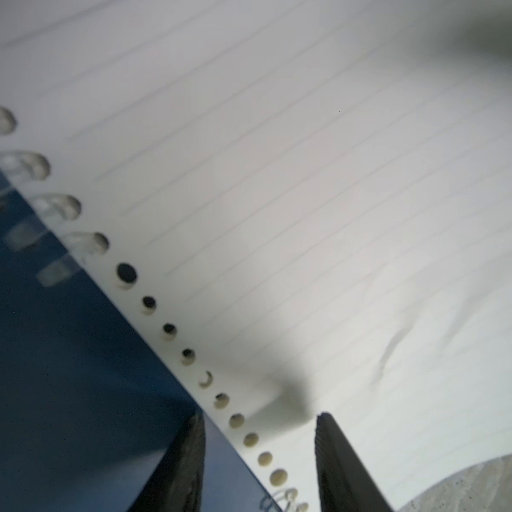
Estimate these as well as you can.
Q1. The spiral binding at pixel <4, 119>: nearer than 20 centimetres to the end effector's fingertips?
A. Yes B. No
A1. A

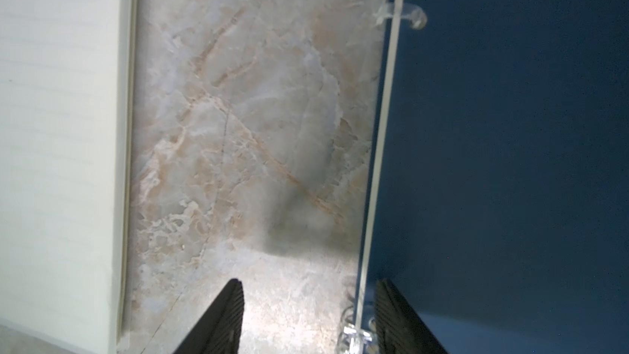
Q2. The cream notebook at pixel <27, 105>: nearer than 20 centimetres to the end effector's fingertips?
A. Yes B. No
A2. A

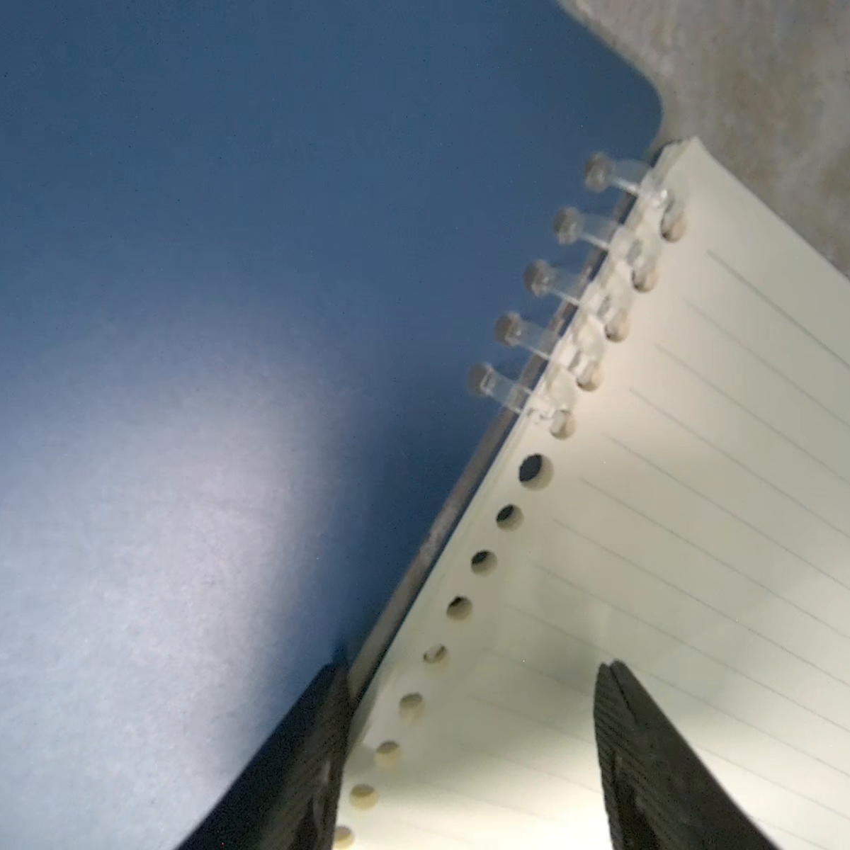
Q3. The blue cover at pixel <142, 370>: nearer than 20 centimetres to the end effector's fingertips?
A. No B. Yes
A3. B

